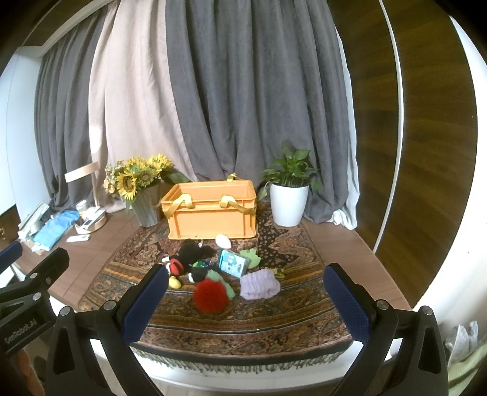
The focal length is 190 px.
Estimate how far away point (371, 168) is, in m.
0.50
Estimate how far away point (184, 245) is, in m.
0.48
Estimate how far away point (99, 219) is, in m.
0.65
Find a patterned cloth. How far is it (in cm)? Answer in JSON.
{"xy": [213, 329], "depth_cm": 31.1}
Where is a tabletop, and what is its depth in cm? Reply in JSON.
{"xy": [350, 244], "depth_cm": 55.2}
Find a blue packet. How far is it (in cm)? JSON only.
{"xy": [233, 263], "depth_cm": 44.1}
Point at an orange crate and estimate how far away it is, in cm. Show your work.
Position in the image: (210, 213)
Edges: (163, 211), (256, 208)
Size in pixels = sqrt((256 - 163)^2 + (211 - 208)^2) = 93 px
Physical size ≈ 28.5 cm
Distance = focal length * physical size / size in pixels = 190 * 28.5 / 93 = 58.2 cm
